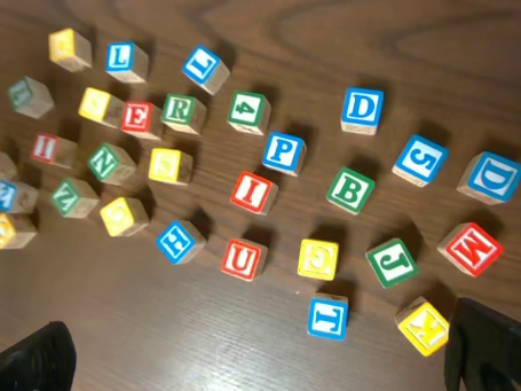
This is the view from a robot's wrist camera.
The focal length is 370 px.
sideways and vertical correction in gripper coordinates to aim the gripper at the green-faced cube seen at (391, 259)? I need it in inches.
The alignment correction needed for the green-faced cube seen at (391, 259) in the end effector's frame is 4.4 in to the right and 3.5 in down.

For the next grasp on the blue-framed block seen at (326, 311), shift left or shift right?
For the blue-framed block seen at (326, 311), it's right.

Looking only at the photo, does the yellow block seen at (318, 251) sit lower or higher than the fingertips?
In the photo, the yellow block seen at (318, 251) appears higher than the fingertips.

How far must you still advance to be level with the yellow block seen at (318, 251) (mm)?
193 mm forward.

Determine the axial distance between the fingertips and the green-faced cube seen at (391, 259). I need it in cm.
Roughly 17.8 cm ahead of the tips.

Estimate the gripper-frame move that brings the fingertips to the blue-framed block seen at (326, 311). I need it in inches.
You'd move 2.5 in to the right, 5.3 in down and 6.6 in forward.

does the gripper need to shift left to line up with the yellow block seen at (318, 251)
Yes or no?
no

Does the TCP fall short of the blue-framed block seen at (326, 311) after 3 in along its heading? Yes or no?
yes

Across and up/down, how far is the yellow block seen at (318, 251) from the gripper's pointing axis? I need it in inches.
Aligning the claw with the yellow block seen at (318, 251) in the gripper frame takes 2.3 in to the right and 3.6 in down.

